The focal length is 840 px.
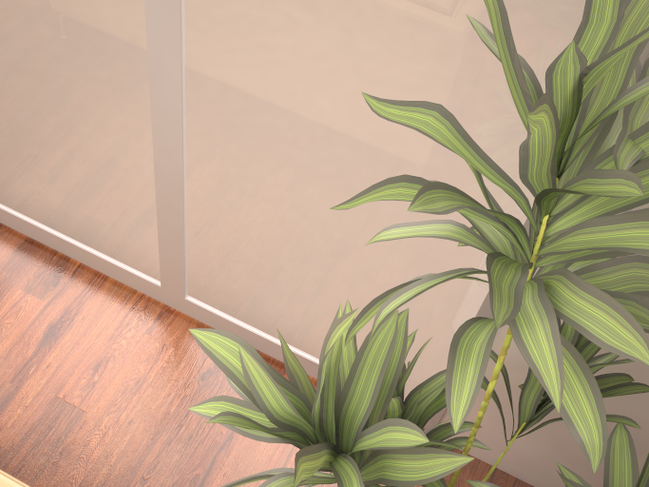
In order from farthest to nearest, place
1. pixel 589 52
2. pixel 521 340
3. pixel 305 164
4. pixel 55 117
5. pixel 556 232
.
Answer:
1. pixel 55 117
2. pixel 305 164
3. pixel 556 232
4. pixel 521 340
5. pixel 589 52

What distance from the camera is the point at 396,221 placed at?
219 cm

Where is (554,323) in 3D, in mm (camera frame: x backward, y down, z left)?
(-1179, 112, -315)

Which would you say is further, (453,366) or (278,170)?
(278,170)

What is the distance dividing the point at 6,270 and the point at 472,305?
5.80 feet

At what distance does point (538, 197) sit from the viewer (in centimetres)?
122

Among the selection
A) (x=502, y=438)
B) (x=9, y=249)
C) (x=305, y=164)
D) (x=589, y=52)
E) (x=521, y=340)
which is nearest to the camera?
(x=589, y=52)

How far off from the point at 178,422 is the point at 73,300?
63 cm

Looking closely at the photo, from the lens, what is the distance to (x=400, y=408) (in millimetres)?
1690

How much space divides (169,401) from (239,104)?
3.84 feet

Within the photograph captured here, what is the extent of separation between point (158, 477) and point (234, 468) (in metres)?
0.25

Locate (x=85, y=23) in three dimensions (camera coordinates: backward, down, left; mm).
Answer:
(-2180, -567, 619)

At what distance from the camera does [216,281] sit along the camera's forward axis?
9.13ft

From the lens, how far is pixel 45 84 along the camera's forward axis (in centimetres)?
244

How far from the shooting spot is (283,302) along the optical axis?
269 centimetres

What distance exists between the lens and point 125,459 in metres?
2.68

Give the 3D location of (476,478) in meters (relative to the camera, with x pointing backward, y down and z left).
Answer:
(-2.81, 0.79, -0.51)

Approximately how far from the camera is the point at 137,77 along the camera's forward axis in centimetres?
224

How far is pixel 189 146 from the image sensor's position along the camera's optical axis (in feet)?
7.70

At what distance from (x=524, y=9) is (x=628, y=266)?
538 mm

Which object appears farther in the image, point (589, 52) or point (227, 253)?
point (227, 253)

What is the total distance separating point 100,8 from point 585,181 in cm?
143

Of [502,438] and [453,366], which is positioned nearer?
[453,366]
